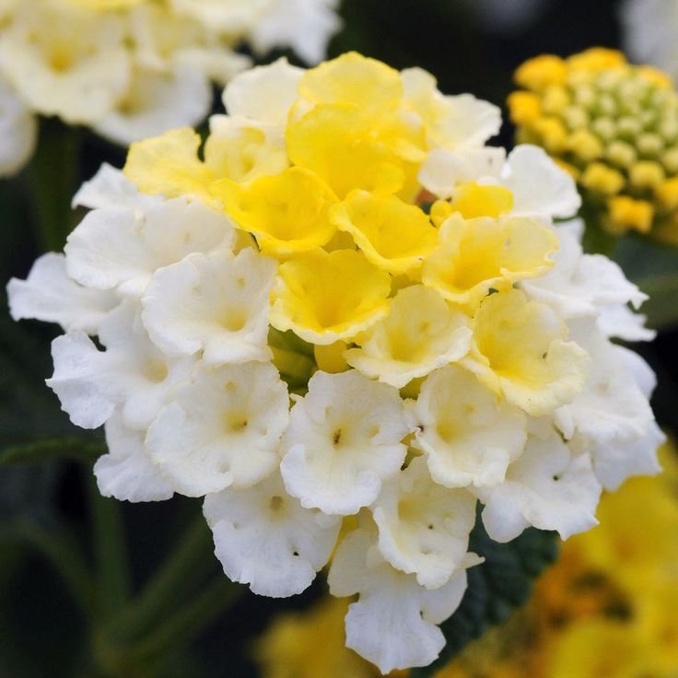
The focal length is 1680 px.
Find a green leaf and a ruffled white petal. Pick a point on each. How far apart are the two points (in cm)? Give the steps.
Green leaf: pixel (493, 587), depth ≈ 12.3 cm
Ruffled white petal: pixel (142, 242), depth ≈ 11.5 cm
Difference across the image ≈ 3.5 cm
Depth difference = 12.3 − 11.5 = 0.8 cm
Distance = √(difference across the image² + depth difference²) = √(3.5² + 0.8²) = 3.6 cm
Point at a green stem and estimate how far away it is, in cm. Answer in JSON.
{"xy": [109, 554], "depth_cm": 15.8}
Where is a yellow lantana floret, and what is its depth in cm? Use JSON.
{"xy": [486, 255], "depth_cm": 11.2}
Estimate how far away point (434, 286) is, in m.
0.109
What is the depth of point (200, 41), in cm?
14.6
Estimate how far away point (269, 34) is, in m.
0.150
